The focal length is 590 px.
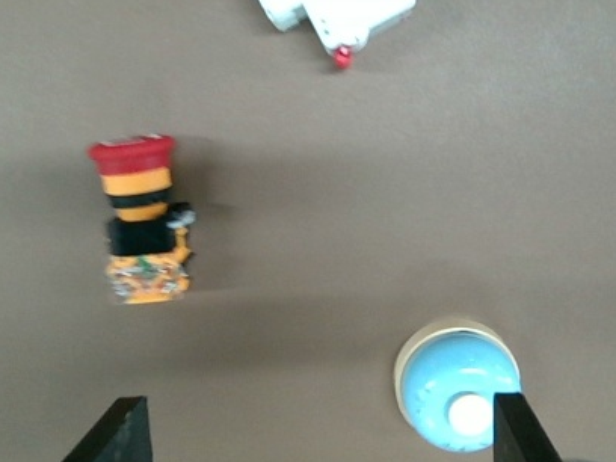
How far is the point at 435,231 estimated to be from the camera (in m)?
0.297

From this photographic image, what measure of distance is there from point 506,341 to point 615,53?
15.8 centimetres

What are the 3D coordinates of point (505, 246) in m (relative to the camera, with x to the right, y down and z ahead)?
(0.102, 0.008, 0.296)

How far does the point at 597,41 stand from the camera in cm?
27.3

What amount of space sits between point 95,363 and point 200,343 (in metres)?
0.056

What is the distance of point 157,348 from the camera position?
1.041 ft

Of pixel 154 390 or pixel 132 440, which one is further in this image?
pixel 154 390

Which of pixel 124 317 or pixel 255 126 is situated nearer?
pixel 255 126

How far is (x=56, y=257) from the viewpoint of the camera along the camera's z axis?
31.1cm

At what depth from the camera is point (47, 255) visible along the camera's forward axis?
311 mm

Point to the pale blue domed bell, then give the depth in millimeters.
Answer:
[455,387], 275 millimeters

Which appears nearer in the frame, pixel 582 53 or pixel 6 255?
pixel 582 53

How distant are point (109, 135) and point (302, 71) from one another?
0.332 ft

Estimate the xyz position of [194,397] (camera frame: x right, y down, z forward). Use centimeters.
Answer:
(-6.0, 8.8, 32.2)

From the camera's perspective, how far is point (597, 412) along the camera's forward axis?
1.015 ft

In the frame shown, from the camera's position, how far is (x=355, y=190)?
29.5cm

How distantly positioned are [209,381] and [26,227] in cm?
12.2

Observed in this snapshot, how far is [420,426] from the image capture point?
286 mm
